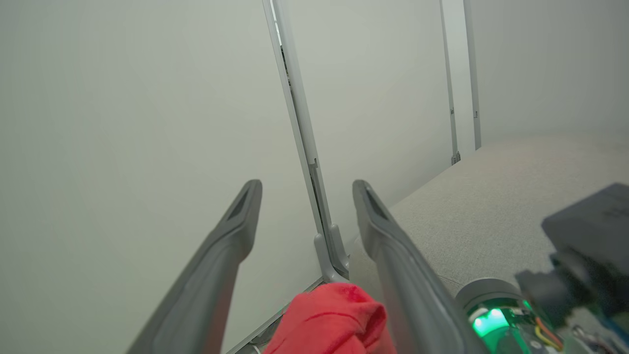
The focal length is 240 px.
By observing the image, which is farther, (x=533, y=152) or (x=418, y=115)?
(x=418, y=115)

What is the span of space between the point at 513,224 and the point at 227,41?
2.541 ft

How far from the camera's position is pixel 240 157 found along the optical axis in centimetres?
66.2

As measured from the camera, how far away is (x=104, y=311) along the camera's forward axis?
48.9 centimetres

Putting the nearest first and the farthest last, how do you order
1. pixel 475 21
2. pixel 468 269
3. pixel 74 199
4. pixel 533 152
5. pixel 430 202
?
pixel 468 269
pixel 74 199
pixel 430 202
pixel 533 152
pixel 475 21

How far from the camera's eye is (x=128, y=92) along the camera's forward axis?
1.627 feet

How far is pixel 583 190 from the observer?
499 millimetres

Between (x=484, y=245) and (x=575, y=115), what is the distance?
0.968 metres

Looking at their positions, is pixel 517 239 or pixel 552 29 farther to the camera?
pixel 552 29

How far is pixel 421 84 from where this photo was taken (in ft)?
3.794

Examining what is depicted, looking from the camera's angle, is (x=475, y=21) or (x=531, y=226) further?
(x=475, y=21)

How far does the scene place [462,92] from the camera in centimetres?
126.9

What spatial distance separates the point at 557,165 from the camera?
0.640 meters

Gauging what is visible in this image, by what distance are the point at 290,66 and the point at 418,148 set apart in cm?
78.1

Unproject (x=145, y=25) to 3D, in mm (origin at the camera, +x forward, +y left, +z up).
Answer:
(504, 368, 314)

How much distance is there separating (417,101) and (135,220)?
1.179 m

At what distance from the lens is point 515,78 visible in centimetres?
105.4

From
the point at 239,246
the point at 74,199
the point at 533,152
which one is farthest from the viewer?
the point at 533,152

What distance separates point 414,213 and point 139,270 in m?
0.665

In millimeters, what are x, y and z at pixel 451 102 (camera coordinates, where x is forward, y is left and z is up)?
(1337, -772, 383)

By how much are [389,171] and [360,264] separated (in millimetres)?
592

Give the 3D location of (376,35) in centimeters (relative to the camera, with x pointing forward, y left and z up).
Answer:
(94.0, -24.4, 53.4)

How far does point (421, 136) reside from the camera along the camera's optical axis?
1.201m
